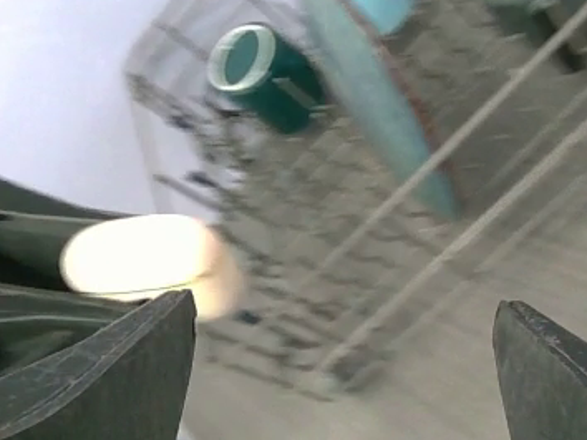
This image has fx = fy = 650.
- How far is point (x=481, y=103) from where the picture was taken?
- 53.2 centimetres
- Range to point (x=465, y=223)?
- 51.4 centimetres
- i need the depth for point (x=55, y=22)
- 68.5 centimetres
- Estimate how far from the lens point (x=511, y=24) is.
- 44.7 centimetres
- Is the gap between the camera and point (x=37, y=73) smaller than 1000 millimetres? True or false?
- true
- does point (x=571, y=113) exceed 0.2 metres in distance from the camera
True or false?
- true
